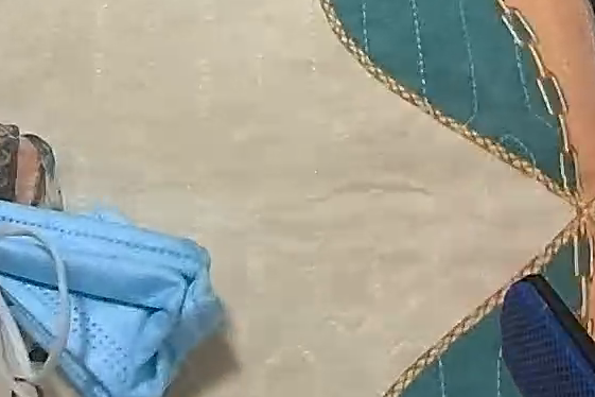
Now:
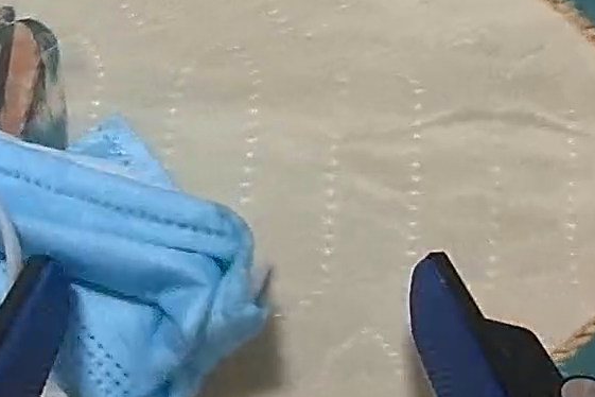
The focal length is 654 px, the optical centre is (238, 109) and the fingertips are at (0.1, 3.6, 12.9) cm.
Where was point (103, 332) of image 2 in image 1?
[109, 327]
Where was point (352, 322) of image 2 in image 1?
[277, 342]
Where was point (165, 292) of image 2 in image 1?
[154, 293]
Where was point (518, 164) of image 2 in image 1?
[392, 218]
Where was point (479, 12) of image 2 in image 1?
[359, 113]
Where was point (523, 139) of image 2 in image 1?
[395, 201]
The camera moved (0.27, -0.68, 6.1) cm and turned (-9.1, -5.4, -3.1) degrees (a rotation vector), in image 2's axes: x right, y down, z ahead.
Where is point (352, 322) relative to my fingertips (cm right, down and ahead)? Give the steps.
Match in image 1: (277, 342)
Lens distortion: small
With the camera's turn undone = (277, 342) rotated by (9.1, 5.4, 3.1) degrees = (327, 235)
Disparity in y = 235 − 322 = -87 px
Pixels from centre = 235 − 109 = 126 px
Depth = (focal length × move down − pixels from centre × move ahead) ÷ disparity = (654 × (-0.68) − 126 × 6.1) ÷ (-87) = (-444.72 − 768.6) ÷ (-87) = -1213.32 ÷ (-87) = 13.9 cm
Right of the camera ≈ 2.5 cm
Down from the camera ≈ 4.8 cm
Offset = (right, down, depth) − fingertips = (2.5, 4.8, 13.9) − (0.1, 3.6, 12.9) = (2.4, 1.2, 1.0) cm
Between the fingers? maybe
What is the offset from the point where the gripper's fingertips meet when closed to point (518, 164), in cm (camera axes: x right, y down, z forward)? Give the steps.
Match in image 1: (392, 218)
Lens distortion: too large to triangulate
Depth by eye ≈ 13.7 cm
Right of the camera ≈ 6.3 cm
Down from the camera ≈ 1.2 cm
Offset = (right, down, depth) − fingertips = (6.3, 1.2, 13.7) − (0.1, 3.6, 12.9) = (6.2, -2.4, 0.8) cm
Between the fingers? no
